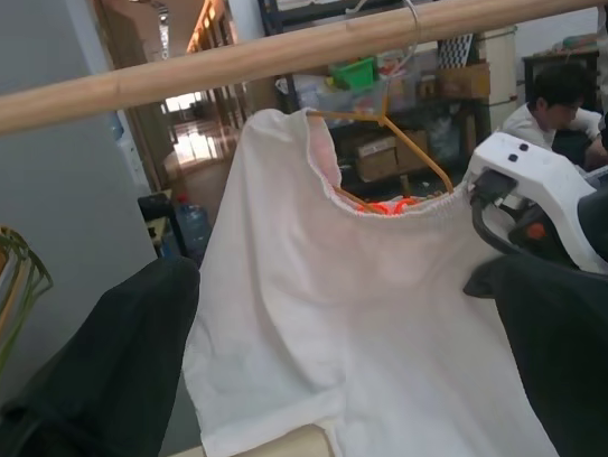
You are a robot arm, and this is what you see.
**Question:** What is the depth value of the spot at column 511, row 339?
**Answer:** 9.0 centimeters

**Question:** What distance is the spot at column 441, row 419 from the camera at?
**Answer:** 33.7 centimeters

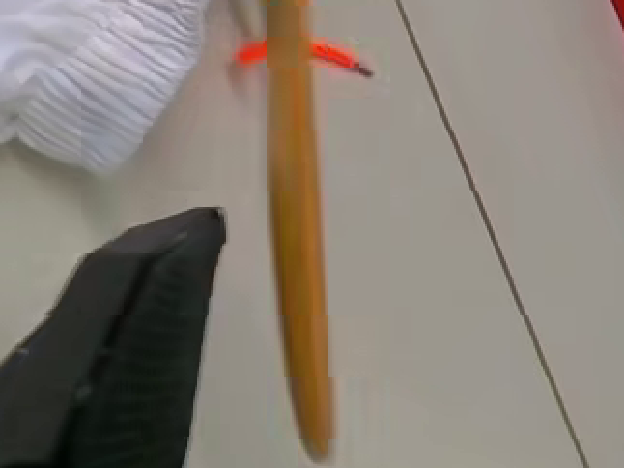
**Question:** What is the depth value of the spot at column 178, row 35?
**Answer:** 20.9 centimeters

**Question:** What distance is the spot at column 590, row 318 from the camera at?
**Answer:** 35.5 centimeters

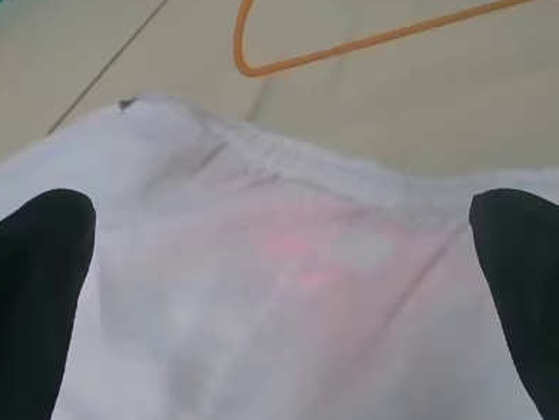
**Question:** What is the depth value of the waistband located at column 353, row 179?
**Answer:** 25.2 centimeters

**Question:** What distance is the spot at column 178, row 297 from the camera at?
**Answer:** 20.8 centimeters

